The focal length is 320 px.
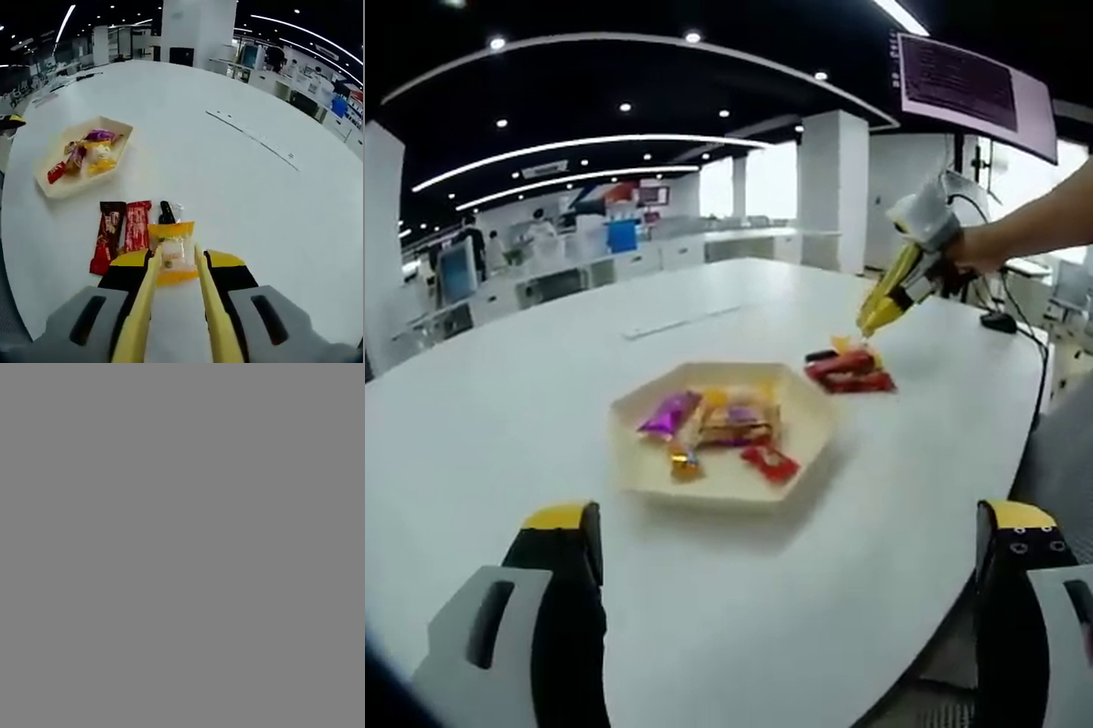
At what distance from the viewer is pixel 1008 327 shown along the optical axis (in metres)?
0.487

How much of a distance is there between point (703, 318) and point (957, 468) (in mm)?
518

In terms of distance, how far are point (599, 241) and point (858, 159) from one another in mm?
3608

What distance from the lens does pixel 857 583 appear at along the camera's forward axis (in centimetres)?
15.3

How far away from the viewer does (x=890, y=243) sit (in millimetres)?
4316

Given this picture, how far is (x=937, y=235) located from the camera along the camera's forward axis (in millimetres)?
300

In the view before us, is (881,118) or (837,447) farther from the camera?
(881,118)

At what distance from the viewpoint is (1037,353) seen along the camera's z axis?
395 mm

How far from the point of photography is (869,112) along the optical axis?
129.54 inches

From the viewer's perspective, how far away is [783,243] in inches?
124.35

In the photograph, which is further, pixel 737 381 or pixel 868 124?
pixel 868 124

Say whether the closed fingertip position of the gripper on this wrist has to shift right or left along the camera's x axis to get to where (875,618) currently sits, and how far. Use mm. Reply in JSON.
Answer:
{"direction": "right", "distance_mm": 57}

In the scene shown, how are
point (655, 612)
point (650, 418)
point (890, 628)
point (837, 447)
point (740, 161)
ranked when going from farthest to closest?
1. point (740, 161)
2. point (650, 418)
3. point (837, 447)
4. point (655, 612)
5. point (890, 628)

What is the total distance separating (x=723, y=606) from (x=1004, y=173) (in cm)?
480.8

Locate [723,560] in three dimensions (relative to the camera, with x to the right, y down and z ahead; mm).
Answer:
(-9, 129, 184)

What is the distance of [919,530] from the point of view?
17.7 centimetres

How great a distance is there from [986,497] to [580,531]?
28.0cm

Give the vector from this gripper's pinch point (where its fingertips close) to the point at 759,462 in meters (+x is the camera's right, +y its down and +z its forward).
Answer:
(0.003, 0.027, 0.130)

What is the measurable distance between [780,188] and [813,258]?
2.058 metres

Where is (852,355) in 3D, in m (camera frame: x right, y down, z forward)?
(0.159, -0.011, 0.392)

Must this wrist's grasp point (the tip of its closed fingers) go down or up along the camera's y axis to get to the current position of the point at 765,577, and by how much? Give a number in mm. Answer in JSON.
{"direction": "down", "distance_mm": 81}

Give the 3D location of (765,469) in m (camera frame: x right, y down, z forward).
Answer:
(0.027, 0.085, 0.247)

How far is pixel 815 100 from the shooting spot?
10.810 ft

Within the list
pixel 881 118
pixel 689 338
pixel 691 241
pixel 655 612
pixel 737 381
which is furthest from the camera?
pixel 881 118

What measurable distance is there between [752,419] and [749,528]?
0.103 m

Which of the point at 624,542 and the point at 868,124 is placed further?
the point at 868,124

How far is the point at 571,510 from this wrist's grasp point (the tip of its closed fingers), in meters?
0.083
